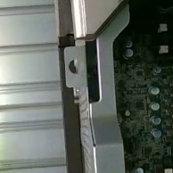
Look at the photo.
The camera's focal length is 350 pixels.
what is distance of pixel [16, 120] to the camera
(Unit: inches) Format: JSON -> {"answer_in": 14.1}
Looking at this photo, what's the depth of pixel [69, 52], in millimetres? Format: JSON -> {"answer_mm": 214}
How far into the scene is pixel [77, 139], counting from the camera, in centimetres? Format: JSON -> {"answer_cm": 34.2}
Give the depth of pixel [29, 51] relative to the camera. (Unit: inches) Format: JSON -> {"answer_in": 14.3}
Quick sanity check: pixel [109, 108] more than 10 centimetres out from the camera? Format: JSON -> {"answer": true}
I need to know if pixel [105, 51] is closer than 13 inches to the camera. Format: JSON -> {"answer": true}
